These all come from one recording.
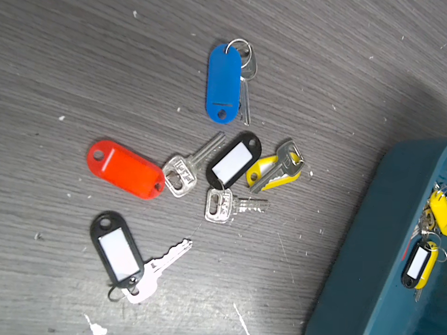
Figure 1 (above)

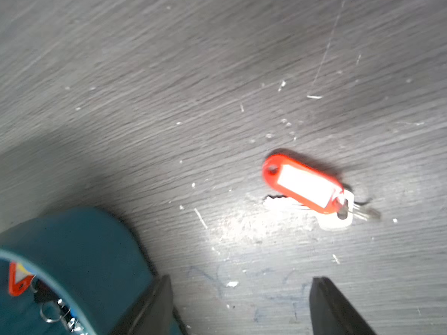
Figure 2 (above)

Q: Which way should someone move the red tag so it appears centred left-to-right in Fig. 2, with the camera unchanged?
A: left
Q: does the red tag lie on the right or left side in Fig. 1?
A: left
